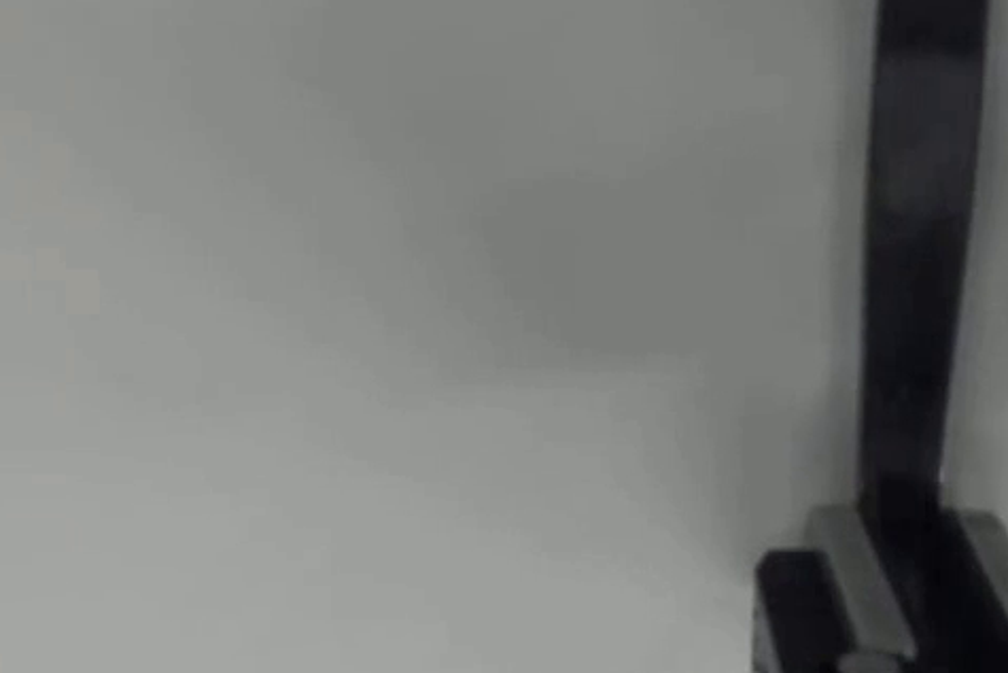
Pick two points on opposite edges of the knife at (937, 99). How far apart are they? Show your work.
Physical size ≈ 1.2 cm
Endpoints: (868, 95), (984, 103)
Size in pixels = √((984 - 868)² + (103 - 95)²) = 116 px
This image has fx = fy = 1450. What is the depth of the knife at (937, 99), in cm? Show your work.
Distance from the camera = focal length × physical size / size in pixels = 1450 × 1.2 / 116 = 15.0 cm
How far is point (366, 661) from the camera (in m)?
0.176
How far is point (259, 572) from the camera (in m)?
0.173
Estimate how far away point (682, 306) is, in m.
0.162
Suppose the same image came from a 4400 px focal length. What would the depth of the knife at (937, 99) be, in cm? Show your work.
Distance from the camera = focal length × physical size / size in pixels = 4400 × 1.2 / 116 = 45.5 cm
